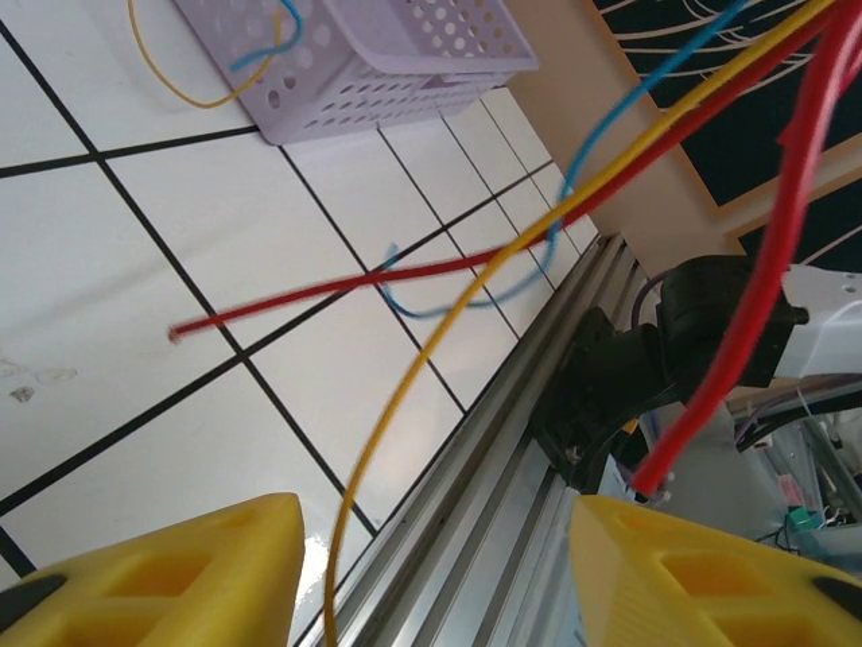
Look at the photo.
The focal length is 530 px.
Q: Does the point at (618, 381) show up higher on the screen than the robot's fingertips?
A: yes
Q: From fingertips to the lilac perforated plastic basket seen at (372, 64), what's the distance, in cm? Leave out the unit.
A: 21.3
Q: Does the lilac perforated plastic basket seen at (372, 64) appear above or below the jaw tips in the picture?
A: above
